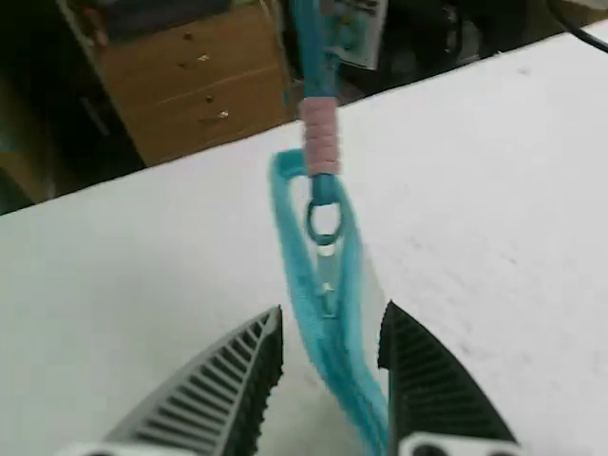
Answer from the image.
Does the gap between the lens and the wooden drawer cabinet at (190, 76) exceed 67 inches? Return a boolean.
False
Quick one: depth of point (89, 134)? A rough figure will do. Say it as you would aloud.
Seventy inches.
What is the distance between point (19, 140) and the wooden drawer cabinet at (190, 76), measured point to point? A rough figure will do. Say it as you would aloud.
Twenty inches.
Which sits in front relative to the camera, point (168, 59) or point (511, 284)?
Point (511, 284).
Point (19, 140): more than 20 inches from the lens or not? Return a boolean.
True
Would you say point (86, 397) sits under 8 inches away from the camera? Return a boolean.
False
From this vantage point, how far off is point (391, 186)? A rough figure will do. Say it as you would aloud.
Nineteen inches.
How far off is point (94, 352) from whoever took this picture? A rough figure will do. Say it as you would aloud.
Fifteen inches.
